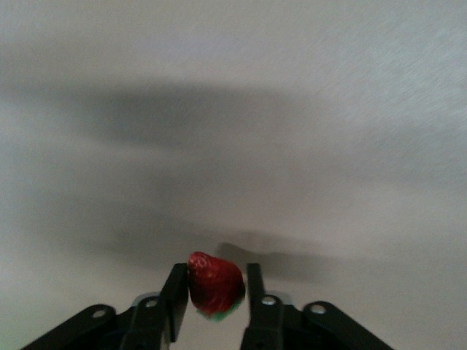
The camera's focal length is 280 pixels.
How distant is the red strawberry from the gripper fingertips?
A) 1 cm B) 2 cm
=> B
